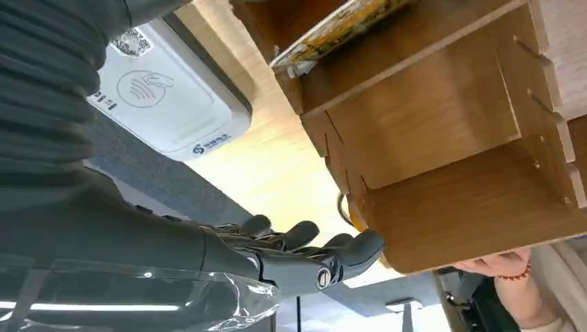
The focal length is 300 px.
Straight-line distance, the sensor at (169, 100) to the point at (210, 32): 5.4 cm.
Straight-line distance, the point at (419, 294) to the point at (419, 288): 20.8 cm.
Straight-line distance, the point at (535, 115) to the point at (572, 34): 4.2 cm.
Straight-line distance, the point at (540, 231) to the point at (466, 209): 3.5 cm.
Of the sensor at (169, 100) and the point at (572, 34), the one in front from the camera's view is the point at (572, 34).
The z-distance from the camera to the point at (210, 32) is 20.0 cm.
